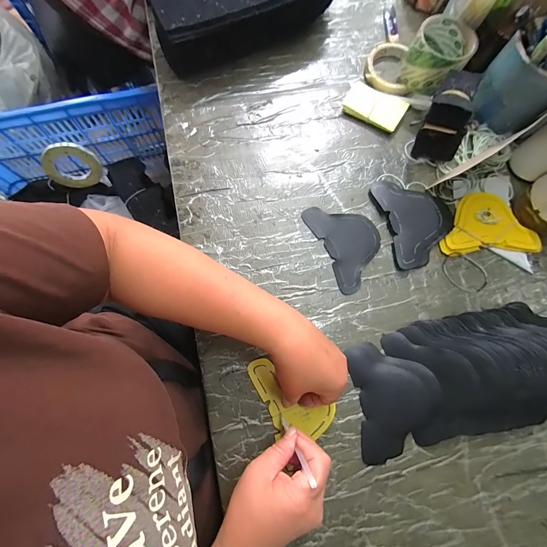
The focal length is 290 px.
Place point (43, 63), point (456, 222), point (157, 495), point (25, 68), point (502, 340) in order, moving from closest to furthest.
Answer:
point (157, 495) < point (502, 340) < point (456, 222) < point (25, 68) < point (43, 63)

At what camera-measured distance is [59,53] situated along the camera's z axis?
30.49 inches

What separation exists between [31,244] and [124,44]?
75.2 cm

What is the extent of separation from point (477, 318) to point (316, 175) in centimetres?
29.7

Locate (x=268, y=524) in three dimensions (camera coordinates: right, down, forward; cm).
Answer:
(-0.4, 21.1, 24.1)

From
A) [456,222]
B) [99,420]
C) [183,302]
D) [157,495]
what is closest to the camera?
[99,420]

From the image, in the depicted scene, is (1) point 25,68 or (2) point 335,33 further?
(1) point 25,68

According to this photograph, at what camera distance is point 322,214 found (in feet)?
1.38

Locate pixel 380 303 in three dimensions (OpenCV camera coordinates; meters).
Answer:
(0.147, 0.041, 0.394)

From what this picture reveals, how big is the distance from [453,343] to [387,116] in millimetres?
345

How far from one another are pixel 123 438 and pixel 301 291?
0.839 feet

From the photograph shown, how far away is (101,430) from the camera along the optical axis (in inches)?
7.69

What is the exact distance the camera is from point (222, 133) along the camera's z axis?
0.45 m

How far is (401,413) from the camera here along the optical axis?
0.35 metres

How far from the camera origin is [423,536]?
325mm

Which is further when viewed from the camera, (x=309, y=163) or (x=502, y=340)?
(x=309, y=163)

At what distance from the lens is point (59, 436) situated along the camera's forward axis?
0.17m

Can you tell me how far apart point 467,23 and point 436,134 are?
17.6 centimetres

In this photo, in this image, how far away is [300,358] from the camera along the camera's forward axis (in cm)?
27.9

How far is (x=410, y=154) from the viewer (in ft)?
1.47

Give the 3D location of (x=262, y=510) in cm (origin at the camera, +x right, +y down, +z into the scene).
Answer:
(-1.0, 20.5, 24.8)

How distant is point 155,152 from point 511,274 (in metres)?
0.89

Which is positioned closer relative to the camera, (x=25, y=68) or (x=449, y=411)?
(x=449, y=411)
